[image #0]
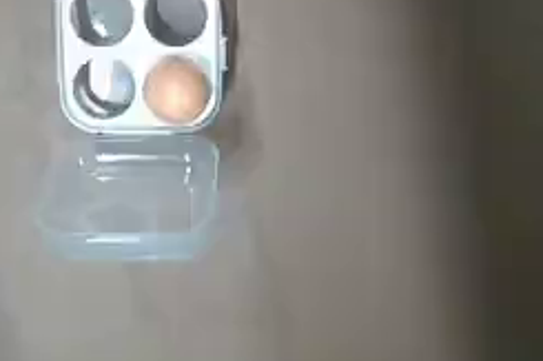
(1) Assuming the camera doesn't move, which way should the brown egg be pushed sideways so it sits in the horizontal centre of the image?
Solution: right
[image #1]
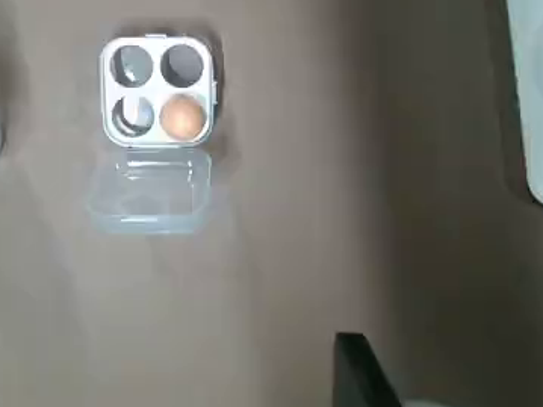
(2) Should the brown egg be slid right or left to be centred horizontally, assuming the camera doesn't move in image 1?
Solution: right
